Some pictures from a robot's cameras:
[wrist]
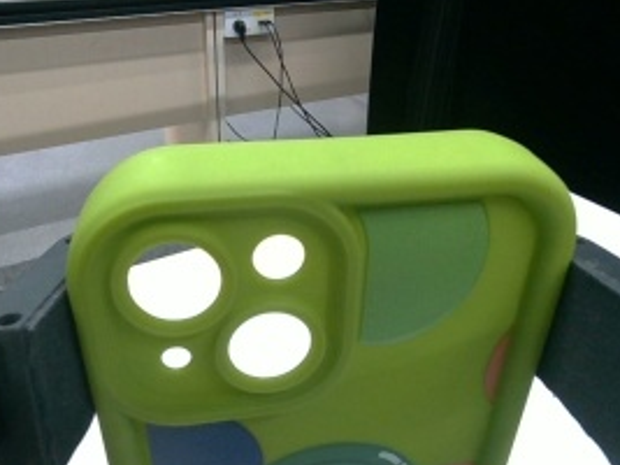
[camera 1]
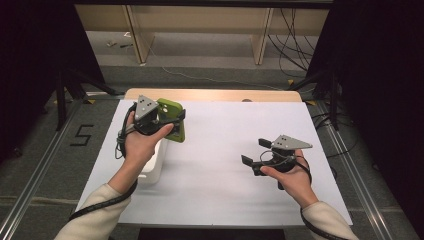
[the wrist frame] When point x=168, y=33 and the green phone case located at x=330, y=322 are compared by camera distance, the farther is point x=168, y=33.
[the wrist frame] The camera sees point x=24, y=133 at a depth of 1412 mm.
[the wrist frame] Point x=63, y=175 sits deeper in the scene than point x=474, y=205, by 1937 mm.
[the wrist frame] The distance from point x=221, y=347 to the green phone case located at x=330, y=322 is 17 mm.
